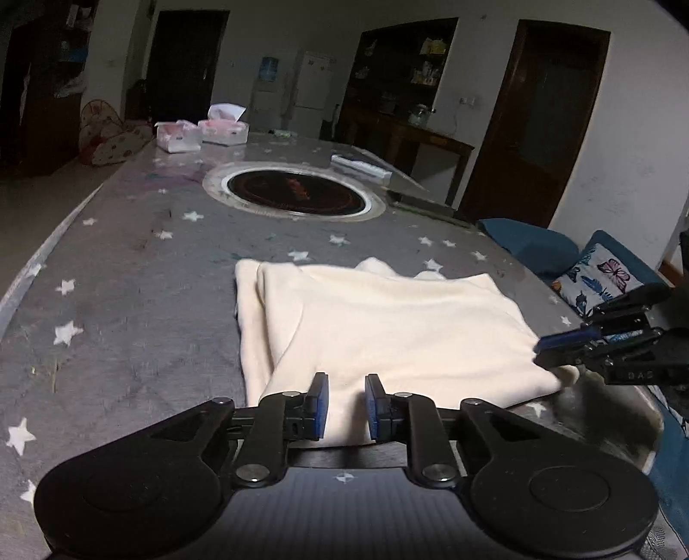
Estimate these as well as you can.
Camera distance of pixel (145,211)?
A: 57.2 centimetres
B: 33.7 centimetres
B
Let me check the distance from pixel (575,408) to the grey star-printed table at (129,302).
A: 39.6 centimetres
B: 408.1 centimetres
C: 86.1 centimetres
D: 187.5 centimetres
A
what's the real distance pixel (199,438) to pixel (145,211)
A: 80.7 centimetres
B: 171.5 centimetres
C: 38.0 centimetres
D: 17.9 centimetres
C
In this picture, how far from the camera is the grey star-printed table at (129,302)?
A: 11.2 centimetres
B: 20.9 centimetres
B
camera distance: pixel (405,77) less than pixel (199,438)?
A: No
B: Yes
A
